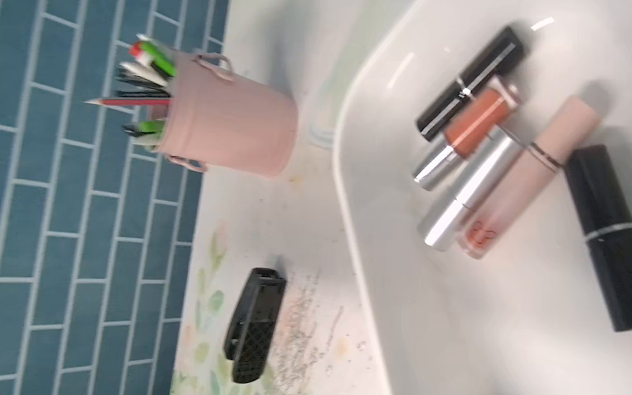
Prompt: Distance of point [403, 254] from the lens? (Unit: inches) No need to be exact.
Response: 9in

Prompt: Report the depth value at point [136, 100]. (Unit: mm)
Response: 407mm

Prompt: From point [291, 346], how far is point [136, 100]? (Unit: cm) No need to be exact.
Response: 26cm

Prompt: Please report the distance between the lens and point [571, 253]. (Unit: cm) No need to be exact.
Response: 16cm

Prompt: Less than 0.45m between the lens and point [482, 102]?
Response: Yes

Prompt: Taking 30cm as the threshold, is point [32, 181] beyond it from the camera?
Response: Yes

